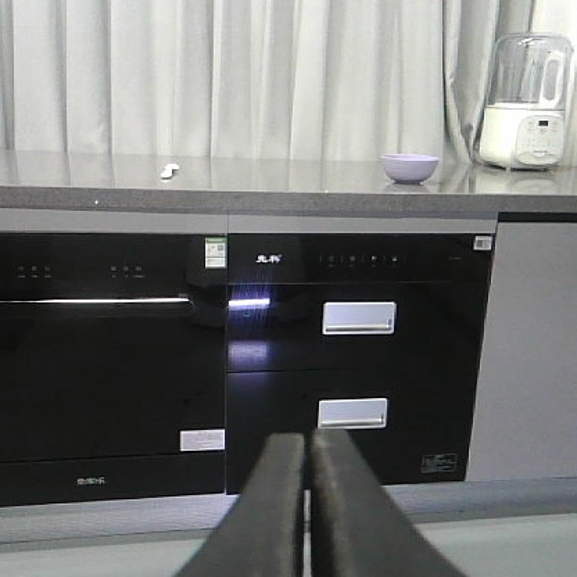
If this photo were printed as a transparency, would the lavender bowl at column 404, row 167 appear on the right or left when viewed face-down? Answer: left
To get the lavender bowl at column 404, row 167 out of the picture by the shortest sideways route, do I slide it left or right? Answer: right
